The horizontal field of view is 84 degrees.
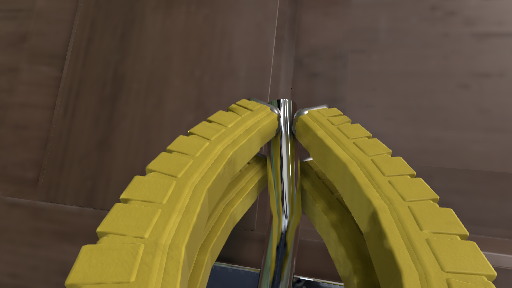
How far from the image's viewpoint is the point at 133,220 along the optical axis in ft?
0.239

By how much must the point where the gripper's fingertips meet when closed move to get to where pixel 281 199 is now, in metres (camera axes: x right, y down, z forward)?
(-0.002, 0.025, -0.018)

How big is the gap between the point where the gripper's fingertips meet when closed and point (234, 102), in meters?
0.078

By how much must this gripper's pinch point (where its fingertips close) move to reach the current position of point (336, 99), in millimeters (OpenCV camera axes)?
(43, -32, 56)

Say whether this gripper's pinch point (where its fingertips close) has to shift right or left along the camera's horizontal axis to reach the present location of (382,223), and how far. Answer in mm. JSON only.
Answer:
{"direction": "right", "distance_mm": 21}

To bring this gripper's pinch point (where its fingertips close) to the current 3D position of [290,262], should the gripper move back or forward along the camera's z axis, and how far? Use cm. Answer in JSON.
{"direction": "back", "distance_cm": 2.1}

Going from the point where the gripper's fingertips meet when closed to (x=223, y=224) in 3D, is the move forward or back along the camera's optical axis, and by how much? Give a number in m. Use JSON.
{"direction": "back", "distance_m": 0.033}

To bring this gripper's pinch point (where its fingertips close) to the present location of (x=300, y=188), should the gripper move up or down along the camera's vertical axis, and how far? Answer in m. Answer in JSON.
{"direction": "down", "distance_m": 0.021}

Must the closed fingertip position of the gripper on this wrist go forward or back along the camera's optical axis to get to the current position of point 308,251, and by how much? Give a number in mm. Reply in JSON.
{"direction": "forward", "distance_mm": 37}

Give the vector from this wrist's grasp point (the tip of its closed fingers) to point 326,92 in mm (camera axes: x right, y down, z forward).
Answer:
(37, -37, 60)

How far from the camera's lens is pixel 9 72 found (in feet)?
0.863

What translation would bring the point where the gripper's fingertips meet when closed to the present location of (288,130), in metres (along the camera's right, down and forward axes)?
(0.002, -0.007, -0.009)

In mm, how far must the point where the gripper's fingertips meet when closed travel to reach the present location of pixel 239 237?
82

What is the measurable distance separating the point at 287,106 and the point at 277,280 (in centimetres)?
7.9

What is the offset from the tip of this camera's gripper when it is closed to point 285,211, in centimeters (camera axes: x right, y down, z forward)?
(-0.1, 3.0, -2.0)

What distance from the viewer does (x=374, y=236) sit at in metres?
0.083

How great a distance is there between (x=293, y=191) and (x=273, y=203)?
11 millimetres

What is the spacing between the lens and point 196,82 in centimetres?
22.0

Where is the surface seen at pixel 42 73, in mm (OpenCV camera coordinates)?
(-196, -65, 261)
